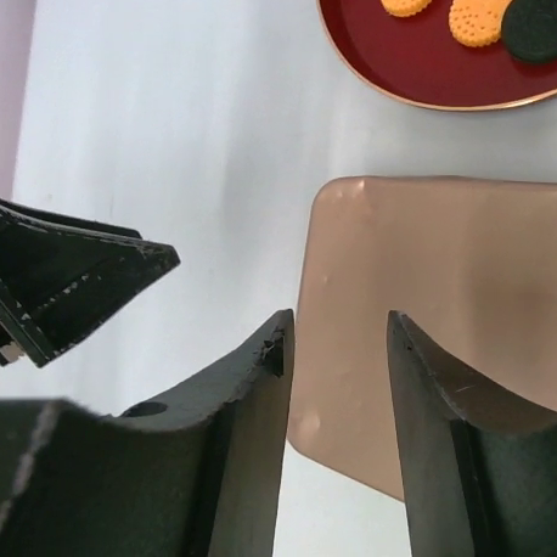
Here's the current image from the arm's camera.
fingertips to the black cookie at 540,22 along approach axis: 22 centimetres
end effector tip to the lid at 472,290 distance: 12 centimetres
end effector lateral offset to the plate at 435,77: right 7 centimetres
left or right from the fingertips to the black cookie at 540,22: right
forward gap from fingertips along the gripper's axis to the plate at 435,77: 24 centimetres
